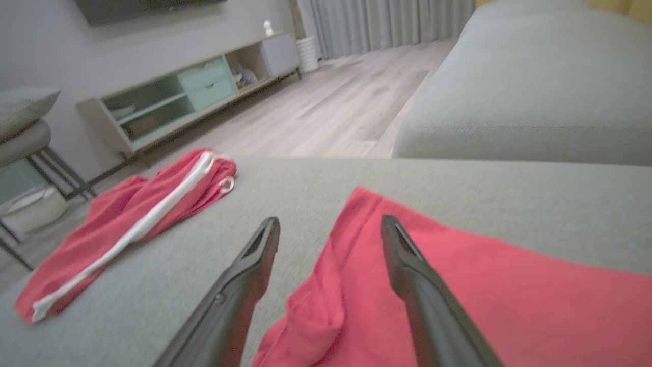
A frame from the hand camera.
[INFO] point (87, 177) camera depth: 1.66 m
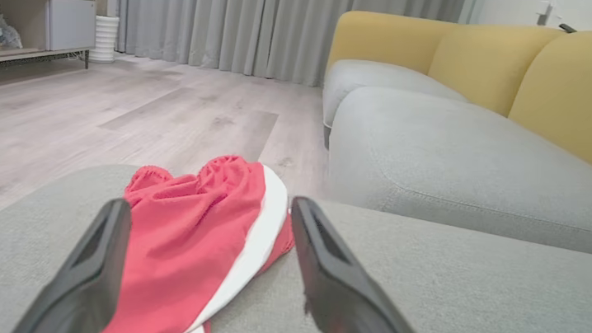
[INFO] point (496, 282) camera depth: 0.38 m
